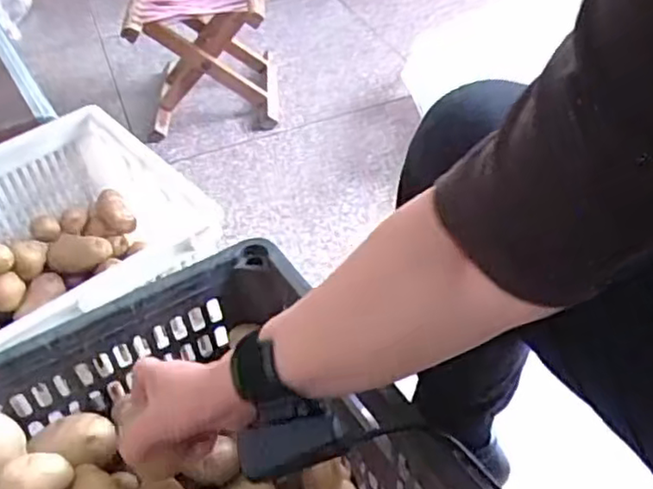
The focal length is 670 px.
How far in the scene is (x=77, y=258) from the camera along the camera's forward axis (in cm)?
88.5

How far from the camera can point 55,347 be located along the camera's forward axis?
55.7 centimetres

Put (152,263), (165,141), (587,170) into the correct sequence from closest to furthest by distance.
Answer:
1. (587,170)
2. (152,263)
3. (165,141)

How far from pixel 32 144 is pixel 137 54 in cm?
90.5

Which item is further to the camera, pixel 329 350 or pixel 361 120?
pixel 361 120

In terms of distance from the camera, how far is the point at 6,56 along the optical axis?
1036 mm

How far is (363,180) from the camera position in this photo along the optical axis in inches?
46.40

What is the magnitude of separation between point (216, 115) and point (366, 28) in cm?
54.1

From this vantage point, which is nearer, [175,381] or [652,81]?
[652,81]

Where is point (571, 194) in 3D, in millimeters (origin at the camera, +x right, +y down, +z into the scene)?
(113, -23, 311)

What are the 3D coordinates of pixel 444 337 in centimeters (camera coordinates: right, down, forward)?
(6.8, 5.3, 38.5)

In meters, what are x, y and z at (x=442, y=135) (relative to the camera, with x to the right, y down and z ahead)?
(0.081, -0.076, 0.471)

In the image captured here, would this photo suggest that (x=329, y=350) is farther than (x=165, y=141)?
No

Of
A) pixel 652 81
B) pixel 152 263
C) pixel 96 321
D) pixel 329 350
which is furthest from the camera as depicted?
pixel 152 263

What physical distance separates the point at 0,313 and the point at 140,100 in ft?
2.874

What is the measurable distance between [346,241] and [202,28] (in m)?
0.635

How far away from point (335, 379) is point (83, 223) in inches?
24.84

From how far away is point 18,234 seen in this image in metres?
0.892

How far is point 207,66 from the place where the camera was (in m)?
1.384

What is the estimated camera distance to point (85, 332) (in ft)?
1.858

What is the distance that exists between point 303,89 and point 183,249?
868 millimetres

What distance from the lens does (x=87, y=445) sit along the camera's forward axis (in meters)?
0.565

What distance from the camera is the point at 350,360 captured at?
0.398 metres
